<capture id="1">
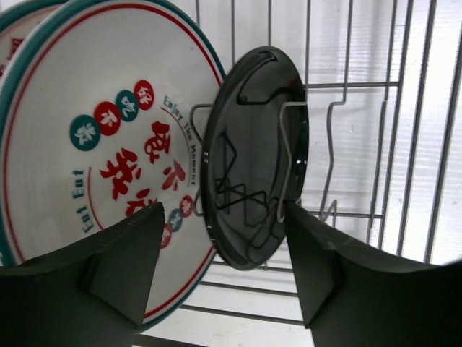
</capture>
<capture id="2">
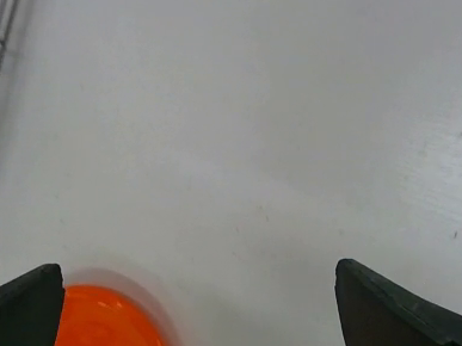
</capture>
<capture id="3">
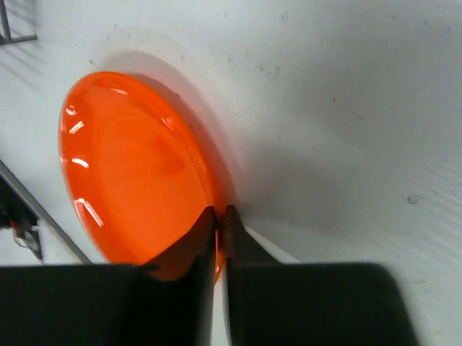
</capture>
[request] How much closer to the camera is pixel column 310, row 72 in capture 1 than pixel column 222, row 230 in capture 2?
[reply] 55 millimetres
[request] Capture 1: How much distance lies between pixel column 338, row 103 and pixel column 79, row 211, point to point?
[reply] 216 millimetres
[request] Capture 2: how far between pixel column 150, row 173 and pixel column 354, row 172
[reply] 135 millimetres
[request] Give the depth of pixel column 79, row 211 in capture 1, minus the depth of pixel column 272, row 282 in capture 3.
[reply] 112 millimetres
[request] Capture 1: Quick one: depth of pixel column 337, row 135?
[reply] 254 millimetres
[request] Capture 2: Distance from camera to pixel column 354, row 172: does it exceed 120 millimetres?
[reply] Yes
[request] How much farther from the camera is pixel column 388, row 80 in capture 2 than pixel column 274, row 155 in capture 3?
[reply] 153 millimetres
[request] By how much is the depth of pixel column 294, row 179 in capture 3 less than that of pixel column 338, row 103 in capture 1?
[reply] 126 millimetres
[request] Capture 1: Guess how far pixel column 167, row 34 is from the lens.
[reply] 174 millimetres
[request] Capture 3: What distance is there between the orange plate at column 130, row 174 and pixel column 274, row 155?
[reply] 111 millimetres
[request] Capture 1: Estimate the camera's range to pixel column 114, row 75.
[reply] 153 millimetres
